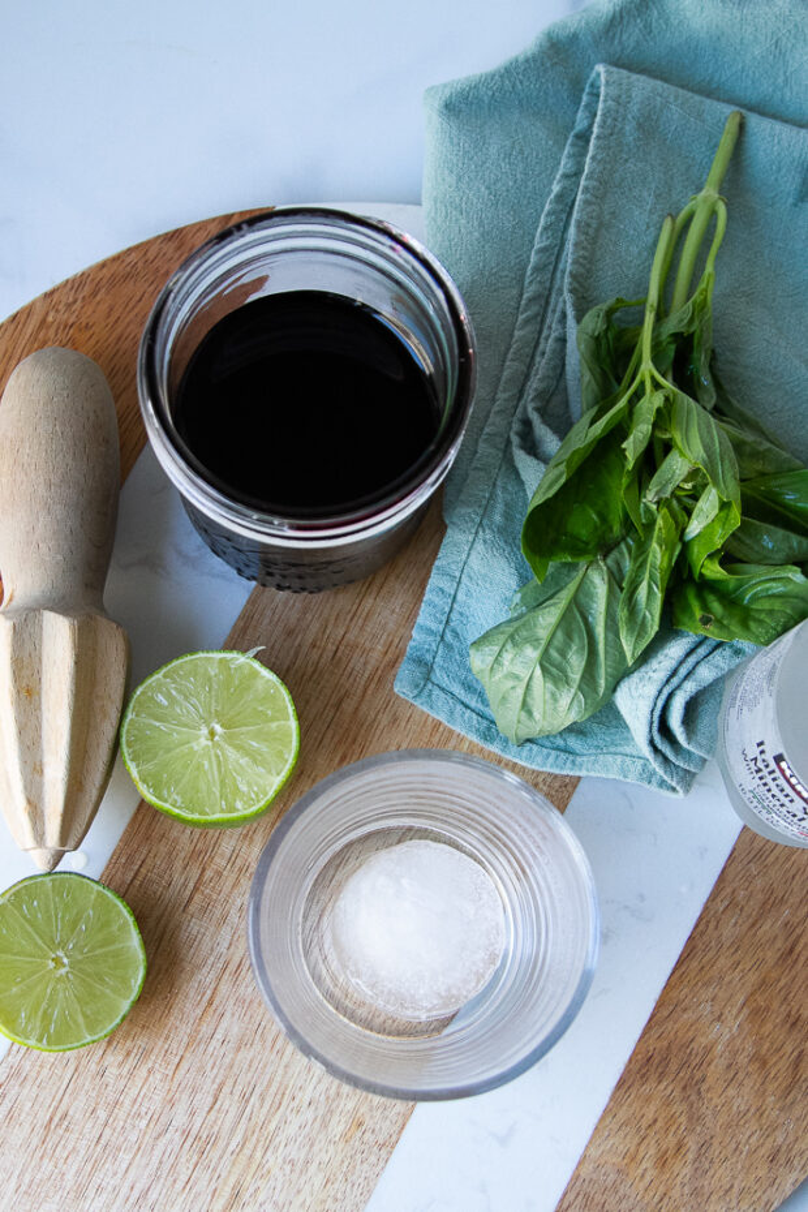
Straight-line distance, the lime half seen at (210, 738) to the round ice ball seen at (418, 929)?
Around 76 millimeters.
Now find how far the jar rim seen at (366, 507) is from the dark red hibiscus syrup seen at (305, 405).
Around 45 millimeters.
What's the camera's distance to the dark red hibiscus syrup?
Around 454 millimeters.
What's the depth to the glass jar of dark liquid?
Around 455 millimeters.
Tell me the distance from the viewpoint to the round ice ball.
Around 474 millimeters.
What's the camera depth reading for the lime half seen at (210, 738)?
Around 476 millimeters.
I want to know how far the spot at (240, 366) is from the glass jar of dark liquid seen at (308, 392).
Around 19 millimeters.
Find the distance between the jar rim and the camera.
Around 423 millimeters.
